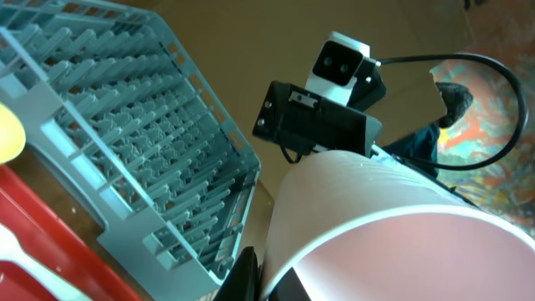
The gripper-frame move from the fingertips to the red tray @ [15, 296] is 0.246 metres left, 0.172 metres down and 0.120 metres forward.
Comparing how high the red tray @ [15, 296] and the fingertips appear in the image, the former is lower.
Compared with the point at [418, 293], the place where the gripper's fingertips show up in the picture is higher.
